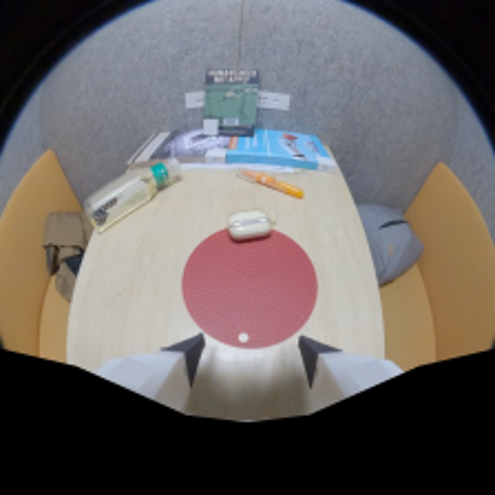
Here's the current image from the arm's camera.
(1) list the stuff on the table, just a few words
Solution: red mat, white case, bottle, orange item, books
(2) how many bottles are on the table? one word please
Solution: one
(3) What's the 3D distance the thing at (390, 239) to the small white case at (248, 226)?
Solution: About 0.468 meters
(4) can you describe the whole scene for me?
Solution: a light wooden table sits in a booth with grey felt-like walls and yellowish seats on either side. on it are a round red mat, a small white case, a clear bottle lying on its side, something orange and some books at the back. two gripper fingers poke in at the bottom, and there are a tan bag-like item and a grey soft-looking item on the seats.
